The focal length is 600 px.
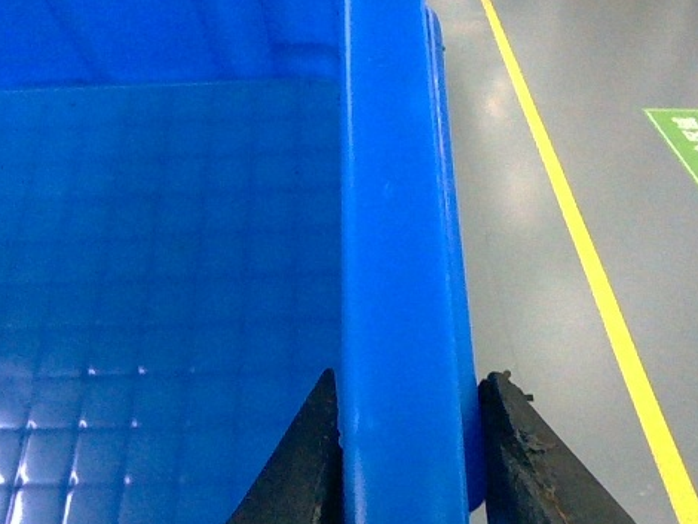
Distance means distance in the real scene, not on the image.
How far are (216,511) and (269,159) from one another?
6.00 inches

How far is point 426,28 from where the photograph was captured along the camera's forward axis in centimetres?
10.6

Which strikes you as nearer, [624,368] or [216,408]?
[216,408]

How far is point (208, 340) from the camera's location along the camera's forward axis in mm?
249

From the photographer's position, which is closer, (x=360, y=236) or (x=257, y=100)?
(x=360, y=236)

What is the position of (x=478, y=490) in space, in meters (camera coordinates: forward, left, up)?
(0.086, -0.018, -0.032)

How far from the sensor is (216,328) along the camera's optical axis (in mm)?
251

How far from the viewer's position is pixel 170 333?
0.25 meters

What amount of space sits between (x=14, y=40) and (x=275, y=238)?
0.15 m

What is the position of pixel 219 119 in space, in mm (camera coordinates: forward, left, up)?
(289, 63, 69)

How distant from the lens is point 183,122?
0.948 ft

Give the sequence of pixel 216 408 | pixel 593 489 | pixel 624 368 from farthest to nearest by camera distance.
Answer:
pixel 624 368 > pixel 216 408 > pixel 593 489

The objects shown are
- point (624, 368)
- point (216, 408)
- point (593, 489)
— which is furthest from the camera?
point (624, 368)

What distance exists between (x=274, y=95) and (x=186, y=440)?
0.16 meters

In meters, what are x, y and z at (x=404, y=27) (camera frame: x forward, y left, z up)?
(0.105, -0.010, 0.042)

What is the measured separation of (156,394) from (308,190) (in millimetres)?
109

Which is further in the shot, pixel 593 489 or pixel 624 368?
pixel 624 368

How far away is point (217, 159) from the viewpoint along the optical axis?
282 millimetres

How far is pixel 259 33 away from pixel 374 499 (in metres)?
0.23

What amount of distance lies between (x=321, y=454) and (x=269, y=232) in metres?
0.20

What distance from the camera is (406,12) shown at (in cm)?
10.7

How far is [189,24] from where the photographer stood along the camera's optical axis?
25.7 cm

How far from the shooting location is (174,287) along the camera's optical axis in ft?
0.85
